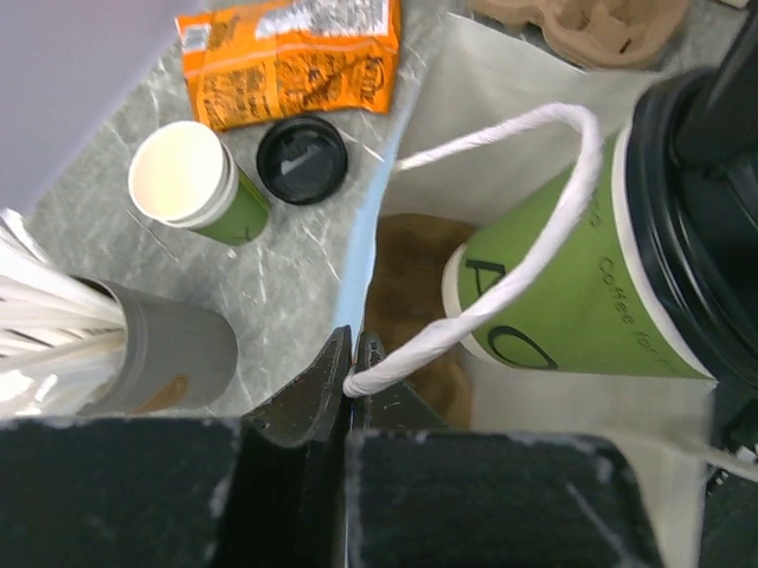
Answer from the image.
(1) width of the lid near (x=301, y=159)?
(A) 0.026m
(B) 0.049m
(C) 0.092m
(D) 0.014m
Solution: C
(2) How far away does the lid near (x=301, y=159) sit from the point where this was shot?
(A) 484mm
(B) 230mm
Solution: A
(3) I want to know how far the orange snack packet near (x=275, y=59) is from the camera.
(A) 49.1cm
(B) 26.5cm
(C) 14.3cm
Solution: A
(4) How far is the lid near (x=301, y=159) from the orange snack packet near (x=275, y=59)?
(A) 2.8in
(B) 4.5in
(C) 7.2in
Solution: B
